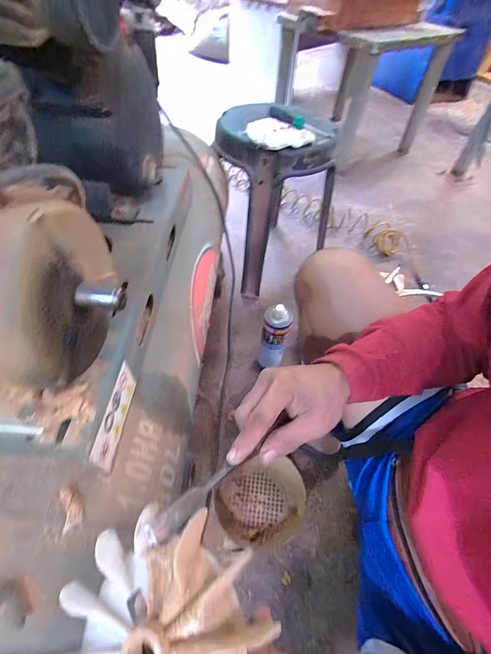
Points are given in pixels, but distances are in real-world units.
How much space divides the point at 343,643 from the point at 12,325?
0.693m

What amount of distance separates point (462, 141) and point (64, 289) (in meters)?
2.473

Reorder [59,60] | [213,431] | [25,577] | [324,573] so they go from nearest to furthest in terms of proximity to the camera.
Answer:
[25,577] → [59,60] → [324,573] → [213,431]

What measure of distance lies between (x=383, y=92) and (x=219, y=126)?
6.125 feet

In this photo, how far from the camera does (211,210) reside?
26.55 inches

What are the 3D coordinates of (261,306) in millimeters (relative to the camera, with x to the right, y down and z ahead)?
(49, -63, 976)

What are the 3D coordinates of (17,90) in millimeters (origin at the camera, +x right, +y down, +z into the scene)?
(-161, -167, 219)

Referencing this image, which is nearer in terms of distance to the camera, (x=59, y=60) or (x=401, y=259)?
(x=59, y=60)

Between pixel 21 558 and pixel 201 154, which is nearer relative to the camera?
pixel 21 558

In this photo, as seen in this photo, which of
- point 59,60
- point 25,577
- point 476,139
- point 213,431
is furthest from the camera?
point 476,139

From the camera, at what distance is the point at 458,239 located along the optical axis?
1295 mm

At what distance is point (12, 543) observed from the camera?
252mm

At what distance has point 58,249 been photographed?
0.214 m

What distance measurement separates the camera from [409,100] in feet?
7.123

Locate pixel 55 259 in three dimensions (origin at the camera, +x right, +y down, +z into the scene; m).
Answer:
(-0.129, -0.046, 0.211)

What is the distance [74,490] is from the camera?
279 millimetres

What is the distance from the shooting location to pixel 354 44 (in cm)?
128.5

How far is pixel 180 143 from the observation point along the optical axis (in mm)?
692

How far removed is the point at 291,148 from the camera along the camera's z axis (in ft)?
2.344

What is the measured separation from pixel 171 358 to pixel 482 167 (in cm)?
200.6

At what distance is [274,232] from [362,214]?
396 mm

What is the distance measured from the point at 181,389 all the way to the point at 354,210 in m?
1.152

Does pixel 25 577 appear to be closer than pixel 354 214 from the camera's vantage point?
Yes
